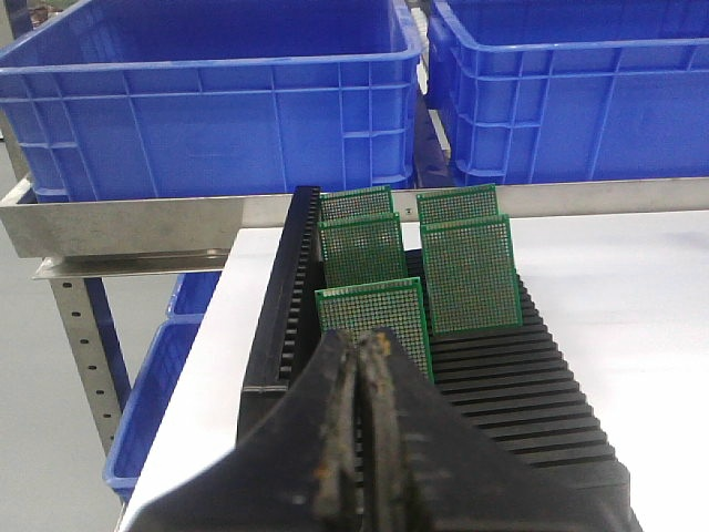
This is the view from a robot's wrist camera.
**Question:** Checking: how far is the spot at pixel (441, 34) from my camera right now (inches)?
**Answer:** Around 25.4 inches.

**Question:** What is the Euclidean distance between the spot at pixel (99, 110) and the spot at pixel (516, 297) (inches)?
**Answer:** Around 16.7 inches.

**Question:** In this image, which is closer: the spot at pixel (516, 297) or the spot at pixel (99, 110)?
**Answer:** The spot at pixel (516, 297).

